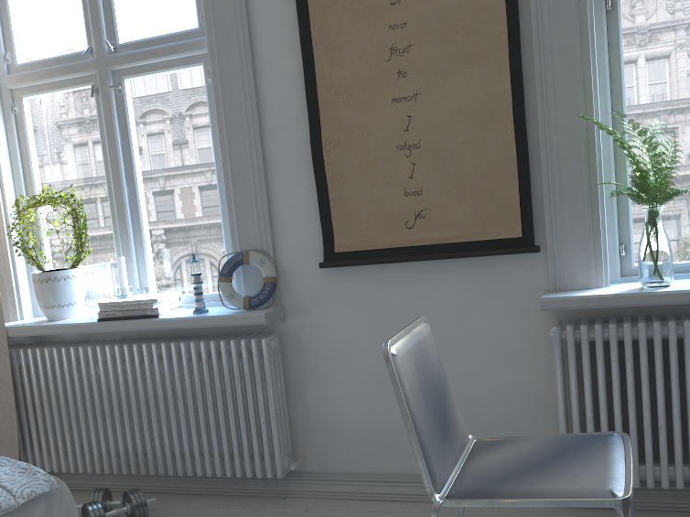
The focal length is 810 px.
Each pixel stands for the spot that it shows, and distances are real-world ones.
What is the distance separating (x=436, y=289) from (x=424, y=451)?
114 cm

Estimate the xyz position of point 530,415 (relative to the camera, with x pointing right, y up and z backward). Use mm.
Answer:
(651, -554, -2855)

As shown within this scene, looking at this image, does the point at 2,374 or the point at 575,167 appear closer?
the point at 575,167

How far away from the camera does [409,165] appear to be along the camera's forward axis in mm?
2862

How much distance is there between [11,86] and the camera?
3.48 metres

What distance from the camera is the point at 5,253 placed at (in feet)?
11.4

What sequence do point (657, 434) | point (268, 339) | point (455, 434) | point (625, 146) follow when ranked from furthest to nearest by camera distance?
point (268, 339), point (657, 434), point (625, 146), point (455, 434)

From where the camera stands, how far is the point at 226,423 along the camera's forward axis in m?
3.11

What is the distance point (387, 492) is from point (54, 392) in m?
1.45

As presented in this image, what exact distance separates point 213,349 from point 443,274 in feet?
2.98

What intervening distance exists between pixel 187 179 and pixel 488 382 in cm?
145

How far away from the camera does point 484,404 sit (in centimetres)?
290

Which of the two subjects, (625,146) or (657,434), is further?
(657,434)

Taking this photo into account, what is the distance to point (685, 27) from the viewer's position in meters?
2.70

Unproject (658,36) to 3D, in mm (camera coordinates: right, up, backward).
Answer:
(1016, 720, -2732)

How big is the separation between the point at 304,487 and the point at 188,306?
88cm

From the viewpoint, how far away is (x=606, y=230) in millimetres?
2723

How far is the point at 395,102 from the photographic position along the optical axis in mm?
2852

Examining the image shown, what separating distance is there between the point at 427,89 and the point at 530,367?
1022 mm

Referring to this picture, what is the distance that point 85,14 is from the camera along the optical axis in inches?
132

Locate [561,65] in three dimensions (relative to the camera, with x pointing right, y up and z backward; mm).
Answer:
(697, 621, -2695)

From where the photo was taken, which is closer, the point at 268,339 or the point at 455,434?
the point at 455,434

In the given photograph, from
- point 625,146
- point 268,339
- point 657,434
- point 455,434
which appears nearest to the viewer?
point 455,434
